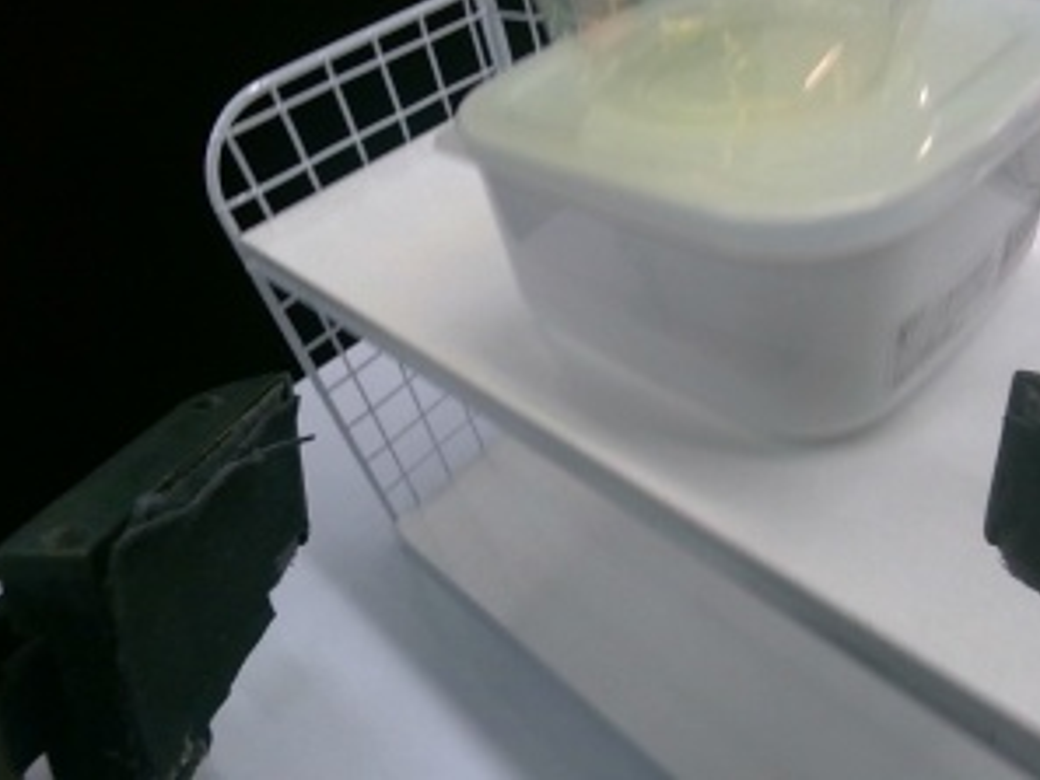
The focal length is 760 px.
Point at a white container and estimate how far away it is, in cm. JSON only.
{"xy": [768, 229], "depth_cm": 12.9}
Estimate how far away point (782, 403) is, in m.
0.159
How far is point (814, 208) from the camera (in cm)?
12.7
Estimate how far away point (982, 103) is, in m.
0.144
